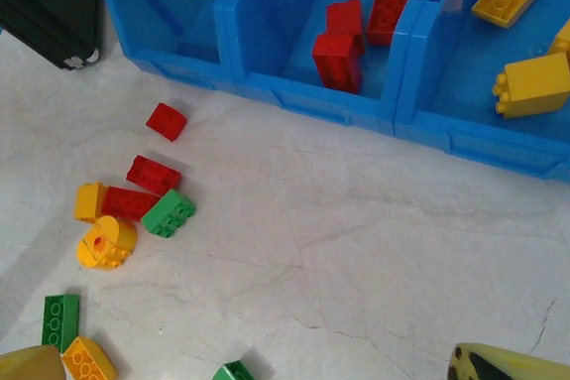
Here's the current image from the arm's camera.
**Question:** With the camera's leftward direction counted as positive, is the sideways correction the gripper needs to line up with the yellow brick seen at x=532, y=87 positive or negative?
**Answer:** negative

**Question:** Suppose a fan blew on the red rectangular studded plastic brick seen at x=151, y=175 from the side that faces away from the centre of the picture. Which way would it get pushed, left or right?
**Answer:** right

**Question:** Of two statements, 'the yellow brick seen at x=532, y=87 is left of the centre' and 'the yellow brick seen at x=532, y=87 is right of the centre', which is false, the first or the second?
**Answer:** the first

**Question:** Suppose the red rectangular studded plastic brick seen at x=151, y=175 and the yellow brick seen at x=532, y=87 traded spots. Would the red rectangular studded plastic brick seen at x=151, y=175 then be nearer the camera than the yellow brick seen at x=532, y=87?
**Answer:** yes

